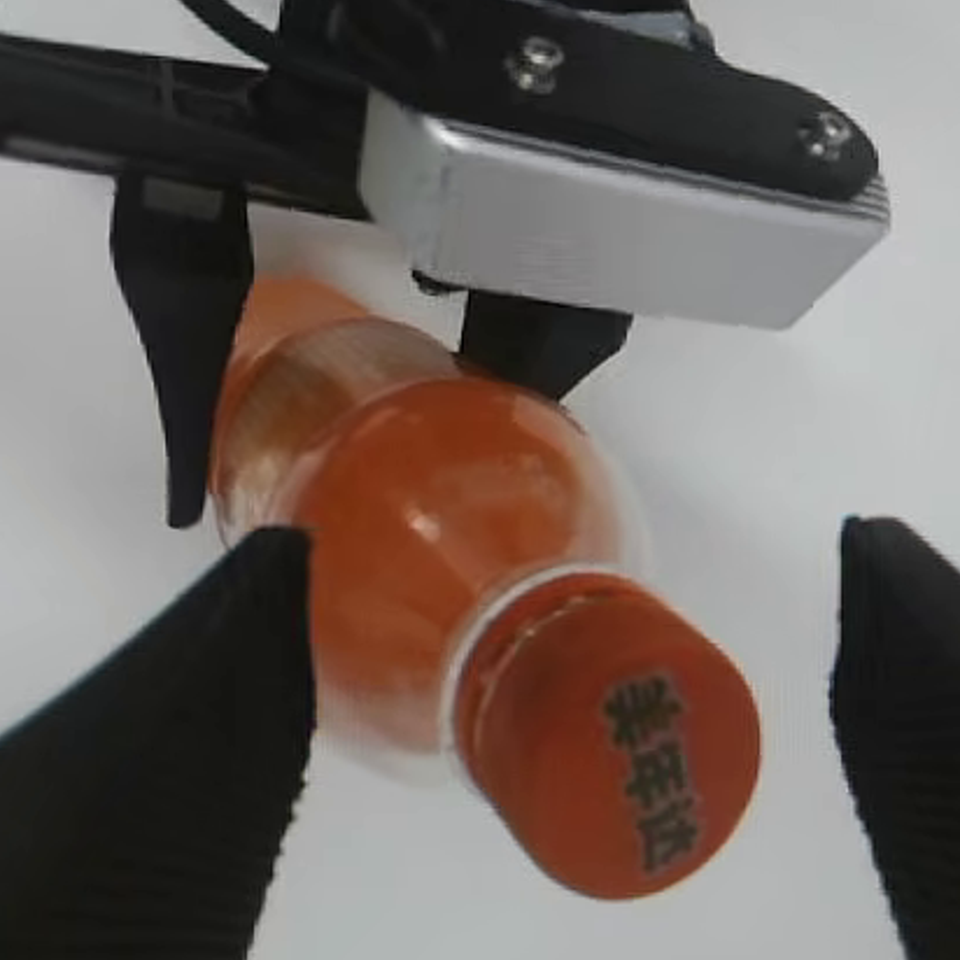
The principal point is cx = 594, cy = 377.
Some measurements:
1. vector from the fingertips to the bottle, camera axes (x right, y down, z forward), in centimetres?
(-1.1, 0.3, 0.3)
